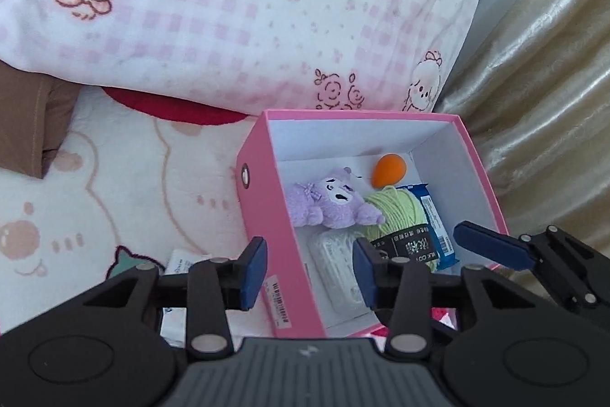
How broad is the small orange ball (millimeters)? No need to be exact.
Answer: 39 millimeters
What would the small orange ball measure tip to tip (millimeters)? No need to be exact.
Answer: 55 millimeters
Distance of the patterned fleece bed blanket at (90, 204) relative to the open pink cardboard box at (260, 213) (millimeters)? No need to be exact.
Answer: 169 millimeters
The light green yarn skein vs the open pink cardboard box, which is nearer the lens?
Answer: the open pink cardboard box
